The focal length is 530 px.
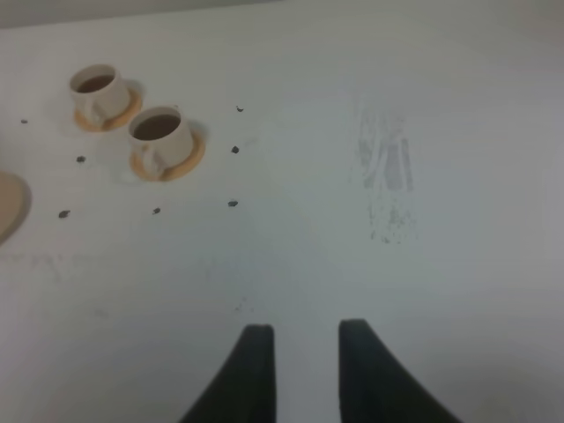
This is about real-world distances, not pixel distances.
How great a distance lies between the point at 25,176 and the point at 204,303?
25.6 centimetres

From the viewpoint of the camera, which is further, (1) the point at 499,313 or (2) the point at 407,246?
(2) the point at 407,246

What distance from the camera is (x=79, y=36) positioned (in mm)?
713

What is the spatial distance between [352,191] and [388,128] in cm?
9.1

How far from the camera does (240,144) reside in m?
0.541

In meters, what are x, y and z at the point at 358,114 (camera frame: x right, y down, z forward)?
(0.080, -0.104, 0.549)

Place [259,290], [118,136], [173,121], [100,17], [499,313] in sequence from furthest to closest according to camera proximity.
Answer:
[100,17]
[118,136]
[173,121]
[259,290]
[499,313]

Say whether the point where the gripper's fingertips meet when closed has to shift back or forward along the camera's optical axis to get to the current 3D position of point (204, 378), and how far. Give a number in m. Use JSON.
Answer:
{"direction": "forward", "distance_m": 0.264}

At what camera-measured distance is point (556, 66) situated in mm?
558

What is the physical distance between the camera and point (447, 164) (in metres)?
0.489

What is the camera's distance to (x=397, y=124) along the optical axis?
53.1 cm

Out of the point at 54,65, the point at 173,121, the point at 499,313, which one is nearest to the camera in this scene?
the point at 499,313

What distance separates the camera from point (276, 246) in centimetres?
45.2

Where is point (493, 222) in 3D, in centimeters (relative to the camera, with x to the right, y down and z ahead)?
(17.6, 0.6, 44.1)

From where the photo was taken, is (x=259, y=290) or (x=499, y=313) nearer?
(x=499, y=313)

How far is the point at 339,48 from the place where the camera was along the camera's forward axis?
2.055ft

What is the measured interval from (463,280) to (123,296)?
0.890 feet

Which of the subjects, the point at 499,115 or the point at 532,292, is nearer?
the point at 532,292

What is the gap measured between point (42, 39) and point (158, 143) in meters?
0.357

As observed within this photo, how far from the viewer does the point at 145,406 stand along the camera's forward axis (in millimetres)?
376

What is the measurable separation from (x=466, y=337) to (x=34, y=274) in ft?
1.168

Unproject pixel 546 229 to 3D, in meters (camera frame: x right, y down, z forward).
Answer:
(0.214, 0.012, 0.431)

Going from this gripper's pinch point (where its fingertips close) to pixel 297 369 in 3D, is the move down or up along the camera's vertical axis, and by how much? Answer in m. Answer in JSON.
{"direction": "down", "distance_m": 0.080}

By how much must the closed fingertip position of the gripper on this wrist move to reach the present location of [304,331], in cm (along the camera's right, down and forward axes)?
(1.3, 5.7, 27.8)

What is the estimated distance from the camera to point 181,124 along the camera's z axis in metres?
0.499

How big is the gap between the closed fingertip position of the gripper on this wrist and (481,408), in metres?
0.278

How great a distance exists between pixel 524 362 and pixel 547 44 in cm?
57.9
